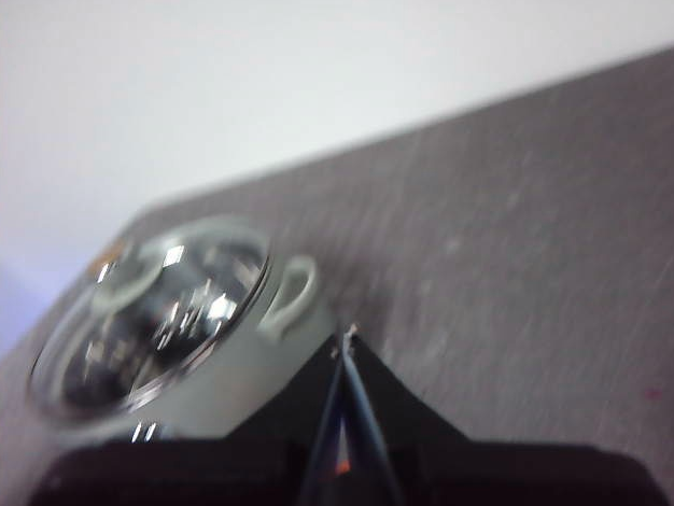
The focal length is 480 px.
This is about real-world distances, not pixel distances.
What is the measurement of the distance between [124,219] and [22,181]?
25.8 cm

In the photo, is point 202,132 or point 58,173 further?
point 58,173

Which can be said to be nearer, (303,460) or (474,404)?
(303,460)

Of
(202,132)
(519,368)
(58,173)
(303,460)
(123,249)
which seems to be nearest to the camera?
(303,460)

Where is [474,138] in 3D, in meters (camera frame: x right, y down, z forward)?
(0.188, -0.157, 0.664)

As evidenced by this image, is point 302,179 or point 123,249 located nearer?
point 123,249

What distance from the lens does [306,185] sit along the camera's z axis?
802 millimetres

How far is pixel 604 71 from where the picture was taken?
640 millimetres

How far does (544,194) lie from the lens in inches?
20.04

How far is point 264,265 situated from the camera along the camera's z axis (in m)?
0.387

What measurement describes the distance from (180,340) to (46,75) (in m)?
0.708

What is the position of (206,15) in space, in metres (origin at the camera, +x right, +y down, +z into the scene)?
(-0.207, -0.377, 0.777)

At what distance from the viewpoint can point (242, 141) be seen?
3.061 feet

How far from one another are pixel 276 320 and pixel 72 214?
1.061m

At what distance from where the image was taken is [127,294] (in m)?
0.392

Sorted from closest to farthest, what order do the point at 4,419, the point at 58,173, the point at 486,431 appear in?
the point at 486,431
the point at 4,419
the point at 58,173

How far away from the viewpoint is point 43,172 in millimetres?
1131

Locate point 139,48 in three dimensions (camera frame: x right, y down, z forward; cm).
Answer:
(-34.2, -35.4, 85.0)

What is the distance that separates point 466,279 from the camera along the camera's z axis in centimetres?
46.8

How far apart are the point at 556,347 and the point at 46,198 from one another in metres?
1.218

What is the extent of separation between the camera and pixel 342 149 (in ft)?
2.789

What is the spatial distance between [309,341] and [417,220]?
243mm

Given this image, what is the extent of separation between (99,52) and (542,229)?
0.816 m
